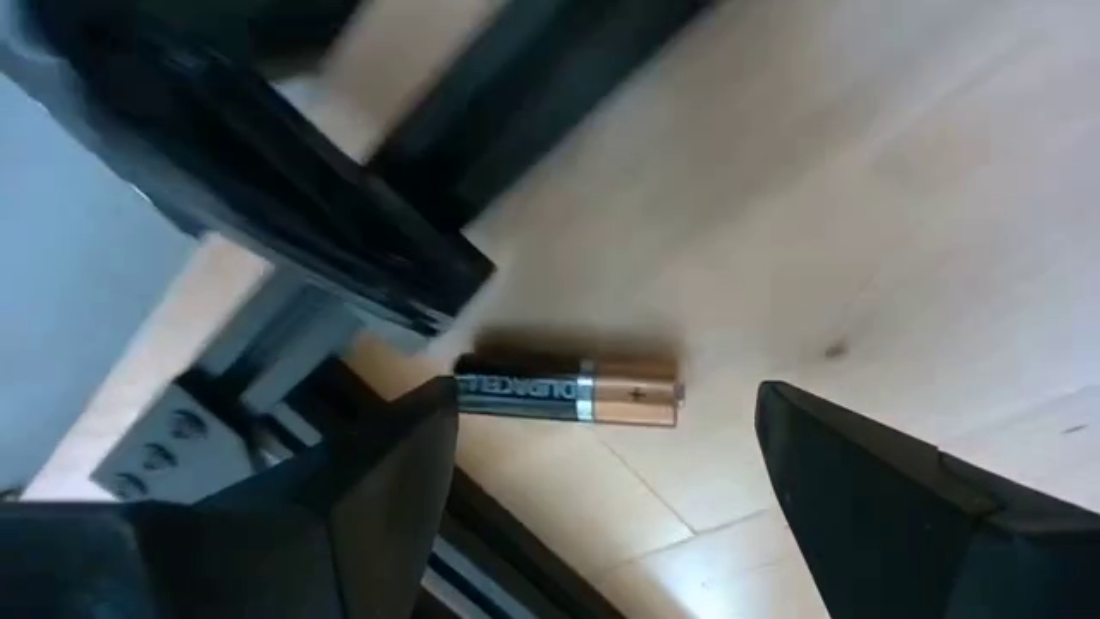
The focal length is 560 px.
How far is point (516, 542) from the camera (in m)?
0.149
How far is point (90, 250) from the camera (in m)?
0.144
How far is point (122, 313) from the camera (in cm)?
15.3
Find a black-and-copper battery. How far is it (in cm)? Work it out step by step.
Pixel: (540, 387)
Opposite edges: (566, 421), (570, 359)
Span in the image = sqrt((570 - 566)^2 + (421 - 359)^2) = 62 px
True span: about 1.3 cm
Distance = focal length * true span / span in the image = 560 * 1.3 / 62 = 11.7 cm
